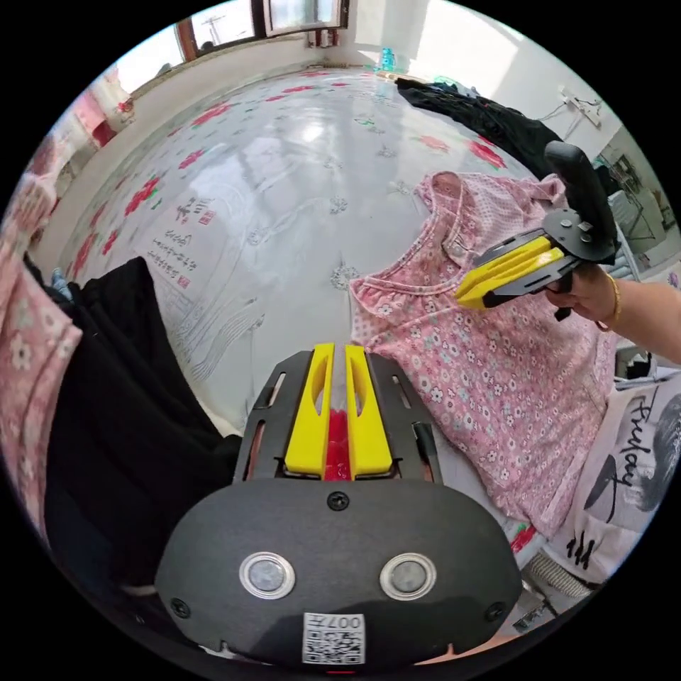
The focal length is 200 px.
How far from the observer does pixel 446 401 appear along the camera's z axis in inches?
6.51

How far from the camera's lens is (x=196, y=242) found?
226 millimetres

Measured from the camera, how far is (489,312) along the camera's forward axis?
191 millimetres

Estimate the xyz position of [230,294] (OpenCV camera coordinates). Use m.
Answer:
(-0.136, -0.062, 0.213)

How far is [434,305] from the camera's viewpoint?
0.19m

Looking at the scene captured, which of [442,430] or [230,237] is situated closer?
[442,430]

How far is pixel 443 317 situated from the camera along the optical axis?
7.33 inches

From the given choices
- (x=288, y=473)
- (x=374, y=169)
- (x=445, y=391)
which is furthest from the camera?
(x=374, y=169)

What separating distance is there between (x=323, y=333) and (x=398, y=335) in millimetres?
76

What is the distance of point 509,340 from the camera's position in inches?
7.26

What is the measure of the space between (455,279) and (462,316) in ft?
0.15

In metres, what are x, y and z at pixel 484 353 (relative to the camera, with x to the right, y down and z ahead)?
(0.154, 0.008, 0.184)

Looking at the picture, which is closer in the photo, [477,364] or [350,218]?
[477,364]

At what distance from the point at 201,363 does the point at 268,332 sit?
95 millimetres

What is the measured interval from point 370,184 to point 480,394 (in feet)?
1.03

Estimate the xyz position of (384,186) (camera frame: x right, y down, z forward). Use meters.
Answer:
(0.062, -0.236, 0.237)

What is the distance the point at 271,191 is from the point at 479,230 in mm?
312

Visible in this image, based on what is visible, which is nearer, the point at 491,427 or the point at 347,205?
the point at 491,427

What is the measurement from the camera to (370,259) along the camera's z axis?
0.22 m

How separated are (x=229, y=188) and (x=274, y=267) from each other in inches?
8.24

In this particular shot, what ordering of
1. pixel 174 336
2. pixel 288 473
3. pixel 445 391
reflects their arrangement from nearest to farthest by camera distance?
pixel 288 473
pixel 445 391
pixel 174 336

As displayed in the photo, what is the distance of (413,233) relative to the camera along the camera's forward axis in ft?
0.73

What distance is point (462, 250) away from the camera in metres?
0.20
